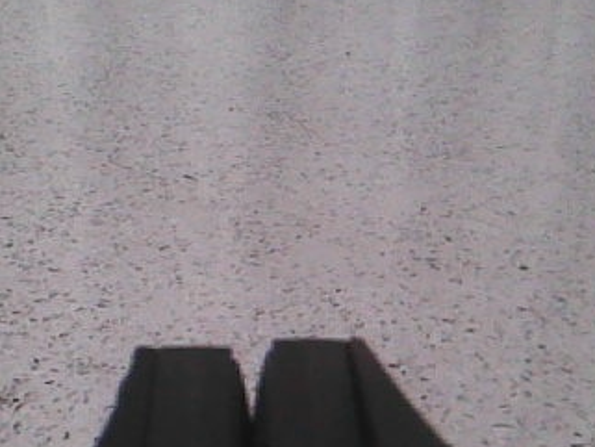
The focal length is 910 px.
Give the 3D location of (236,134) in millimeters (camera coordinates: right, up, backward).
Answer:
(-26, 38, -391)

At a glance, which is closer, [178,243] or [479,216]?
[178,243]

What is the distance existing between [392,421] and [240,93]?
35.4 centimetres

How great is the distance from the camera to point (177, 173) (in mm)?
355

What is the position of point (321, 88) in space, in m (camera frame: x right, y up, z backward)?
(0.012, 0.066, -0.443)

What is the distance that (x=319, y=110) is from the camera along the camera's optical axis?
41.9 cm

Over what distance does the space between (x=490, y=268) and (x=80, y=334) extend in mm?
136

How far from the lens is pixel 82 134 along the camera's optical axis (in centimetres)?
38.1

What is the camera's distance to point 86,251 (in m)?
0.301

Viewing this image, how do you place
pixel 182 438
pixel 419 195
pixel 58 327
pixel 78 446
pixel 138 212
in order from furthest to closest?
pixel 419 195, pixel 138 212, pixel 58 327, pixel 78 446, pixel 182 438

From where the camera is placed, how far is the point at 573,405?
253 mm

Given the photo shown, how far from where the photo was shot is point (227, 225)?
1.059 ft

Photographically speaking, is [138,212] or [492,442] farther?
[138,212]

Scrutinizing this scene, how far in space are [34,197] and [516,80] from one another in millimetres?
256

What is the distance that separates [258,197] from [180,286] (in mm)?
66

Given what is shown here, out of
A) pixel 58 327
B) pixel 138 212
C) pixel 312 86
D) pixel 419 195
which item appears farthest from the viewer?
pixel 312 86

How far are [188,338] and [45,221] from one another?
8.3 centimetres

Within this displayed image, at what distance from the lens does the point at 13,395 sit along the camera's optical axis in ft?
0.783

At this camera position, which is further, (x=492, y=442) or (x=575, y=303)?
(x=575, y=303)

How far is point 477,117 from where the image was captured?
0.421 meters

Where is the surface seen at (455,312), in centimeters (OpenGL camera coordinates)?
(4.8, -2.7, -28.6)

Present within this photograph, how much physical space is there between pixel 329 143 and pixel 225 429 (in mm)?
302

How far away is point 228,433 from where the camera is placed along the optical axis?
9.0 centimetres
